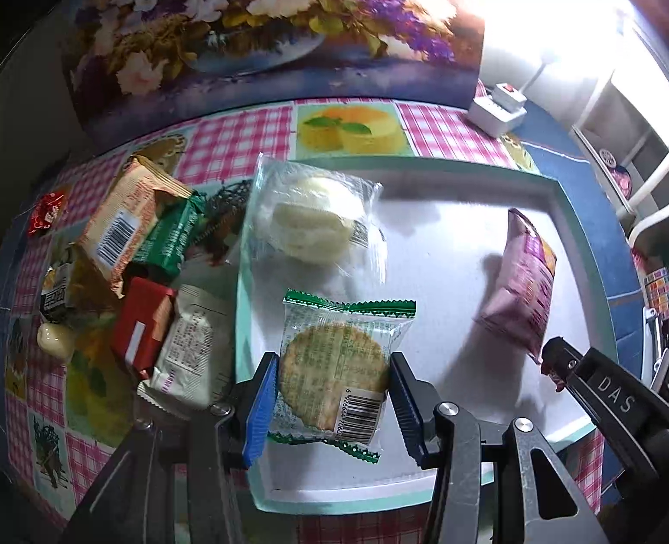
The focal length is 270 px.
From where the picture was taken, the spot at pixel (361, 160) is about 19 centimeters away.
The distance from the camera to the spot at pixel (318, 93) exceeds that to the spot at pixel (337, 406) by 18 centimeters.
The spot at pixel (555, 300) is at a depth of 17 centimeters.
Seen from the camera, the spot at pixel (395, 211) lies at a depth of 20 centimeters.
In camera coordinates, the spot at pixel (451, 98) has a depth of 27 centimeters.
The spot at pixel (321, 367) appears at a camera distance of 10 centimeters.
